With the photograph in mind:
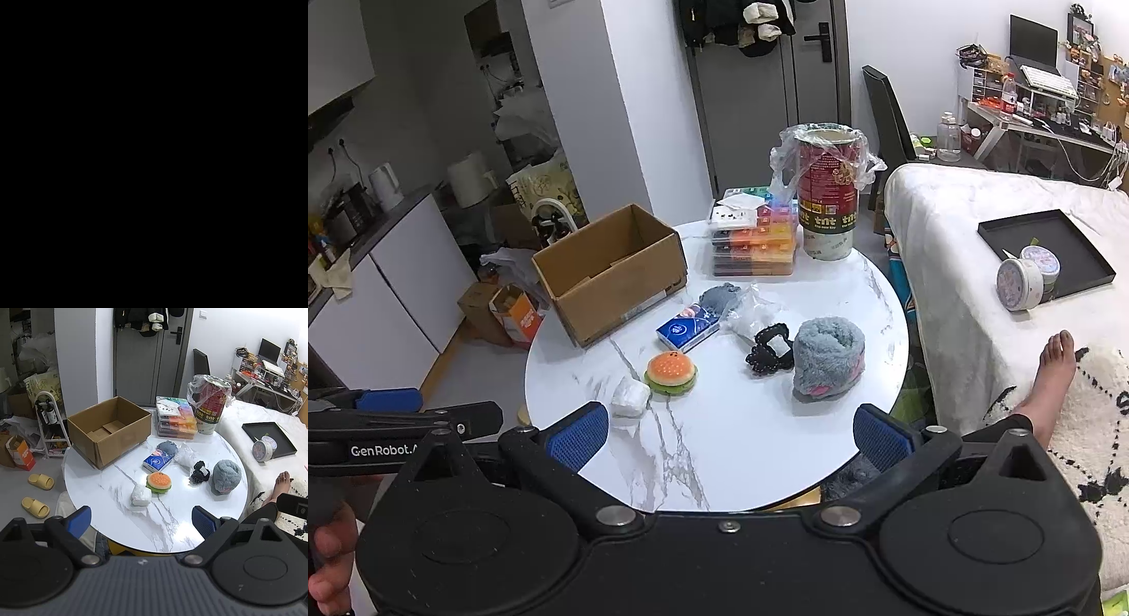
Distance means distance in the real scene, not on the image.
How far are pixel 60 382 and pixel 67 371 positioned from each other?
0.291 feet

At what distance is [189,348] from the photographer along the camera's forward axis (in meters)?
1.637

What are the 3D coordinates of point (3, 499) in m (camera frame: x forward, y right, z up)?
(1.005, -1.194, -0.298)

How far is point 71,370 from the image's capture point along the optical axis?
893 millimetres

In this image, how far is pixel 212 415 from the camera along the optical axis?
587 millimetres

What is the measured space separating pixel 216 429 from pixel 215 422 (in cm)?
73.8

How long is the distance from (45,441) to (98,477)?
1.083m

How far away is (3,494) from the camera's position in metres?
1.039

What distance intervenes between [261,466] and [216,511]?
75.1 centimetres

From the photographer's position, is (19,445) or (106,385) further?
(106,385)

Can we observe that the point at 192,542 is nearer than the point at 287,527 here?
Yes

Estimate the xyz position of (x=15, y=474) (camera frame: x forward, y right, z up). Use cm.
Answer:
(118.1, -118.6, -10.0)

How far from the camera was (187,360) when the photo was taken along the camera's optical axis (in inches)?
68.40

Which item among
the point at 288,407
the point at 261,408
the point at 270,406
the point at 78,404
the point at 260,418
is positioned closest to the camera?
the point at 78,404

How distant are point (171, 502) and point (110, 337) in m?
1.578

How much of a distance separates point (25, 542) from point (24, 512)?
4.324ft

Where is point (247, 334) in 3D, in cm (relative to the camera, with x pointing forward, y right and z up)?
(144.3, 112.8, 148.5)

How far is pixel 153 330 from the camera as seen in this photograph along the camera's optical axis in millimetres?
1385

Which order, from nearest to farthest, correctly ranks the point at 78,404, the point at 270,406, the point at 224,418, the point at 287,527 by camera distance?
1. the point at 287,527
2. the point at 78,404
3. the point at 224,418
4. the point at 270,406

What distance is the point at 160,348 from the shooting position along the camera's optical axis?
1635mm

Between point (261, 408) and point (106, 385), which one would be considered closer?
point (106, 385)

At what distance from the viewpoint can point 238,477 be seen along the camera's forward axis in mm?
425

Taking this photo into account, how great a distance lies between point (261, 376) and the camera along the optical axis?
1.580 m
